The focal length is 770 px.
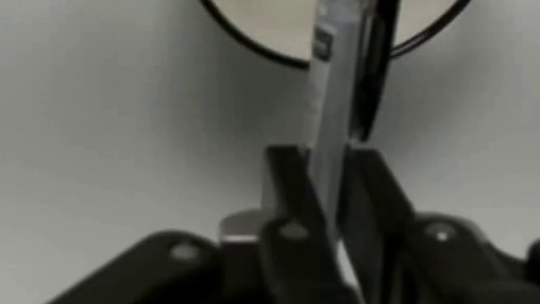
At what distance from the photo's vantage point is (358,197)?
16.1 centimetres

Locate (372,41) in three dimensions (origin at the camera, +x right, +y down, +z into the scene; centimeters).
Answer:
(2.1, -2.3, 16.5)

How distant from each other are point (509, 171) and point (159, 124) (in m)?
0.17

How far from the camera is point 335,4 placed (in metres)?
0.16

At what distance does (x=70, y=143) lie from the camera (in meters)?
0.32

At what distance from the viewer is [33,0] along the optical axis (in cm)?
29.3

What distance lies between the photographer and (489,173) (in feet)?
1.24

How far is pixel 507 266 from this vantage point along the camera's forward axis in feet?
0.43

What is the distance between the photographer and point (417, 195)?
373 millimetres

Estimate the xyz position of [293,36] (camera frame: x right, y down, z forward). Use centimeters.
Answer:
(0.7, -3.7, 24.5)

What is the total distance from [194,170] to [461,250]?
0.22 meters

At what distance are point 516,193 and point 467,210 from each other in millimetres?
24

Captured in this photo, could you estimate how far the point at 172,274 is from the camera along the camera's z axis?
114 mm

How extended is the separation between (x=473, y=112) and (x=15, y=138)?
0.20m

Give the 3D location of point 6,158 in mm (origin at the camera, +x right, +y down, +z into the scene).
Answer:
(-112, 3, 320)

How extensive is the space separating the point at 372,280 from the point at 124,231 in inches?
8.59

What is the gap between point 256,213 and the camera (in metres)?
0.15

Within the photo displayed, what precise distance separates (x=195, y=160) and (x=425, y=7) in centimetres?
13.6
